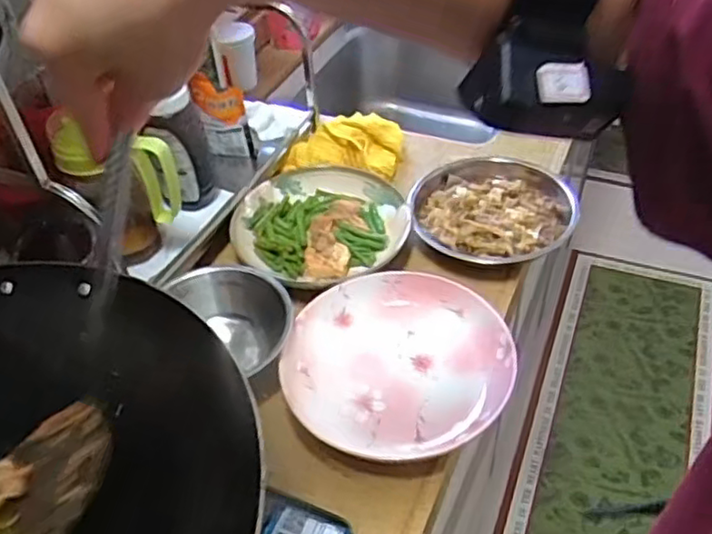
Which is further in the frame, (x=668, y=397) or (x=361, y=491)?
(x=668, y=397)

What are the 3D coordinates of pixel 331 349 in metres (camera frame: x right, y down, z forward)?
(-0.023, 0.080, 0.647)

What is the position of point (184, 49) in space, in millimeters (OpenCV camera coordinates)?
(-65, -83, 253)

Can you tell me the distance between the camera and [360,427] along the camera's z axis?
585 mm

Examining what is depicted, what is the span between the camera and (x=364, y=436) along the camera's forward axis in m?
0.577

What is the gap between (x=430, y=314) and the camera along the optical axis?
0.666 m

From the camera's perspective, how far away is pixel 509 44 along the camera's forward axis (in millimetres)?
255

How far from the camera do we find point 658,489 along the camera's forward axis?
4.432ft

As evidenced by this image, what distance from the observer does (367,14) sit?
266mm

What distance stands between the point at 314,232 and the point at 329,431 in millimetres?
243

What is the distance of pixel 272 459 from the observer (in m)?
0.567

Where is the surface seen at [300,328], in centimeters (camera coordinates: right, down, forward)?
(-5.4, 5.9, 64.5)

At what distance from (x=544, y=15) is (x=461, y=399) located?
0.395 metres

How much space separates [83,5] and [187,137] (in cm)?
47.8

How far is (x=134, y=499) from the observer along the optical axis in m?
0.478

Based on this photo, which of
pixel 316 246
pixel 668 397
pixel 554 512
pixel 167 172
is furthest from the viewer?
pixel 668 397

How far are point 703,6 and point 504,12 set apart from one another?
0.074 m

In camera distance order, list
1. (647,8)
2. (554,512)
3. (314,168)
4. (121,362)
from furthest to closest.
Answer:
(554,512)
(314,168)
(121,362)
(647,8)

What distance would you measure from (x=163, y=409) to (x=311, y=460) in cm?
14.7

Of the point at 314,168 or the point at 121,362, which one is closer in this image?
the point at 121,362

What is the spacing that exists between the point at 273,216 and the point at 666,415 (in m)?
1.108

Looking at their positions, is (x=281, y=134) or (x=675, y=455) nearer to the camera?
(x=281, y=134)

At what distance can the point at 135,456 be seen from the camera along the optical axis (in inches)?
19.54
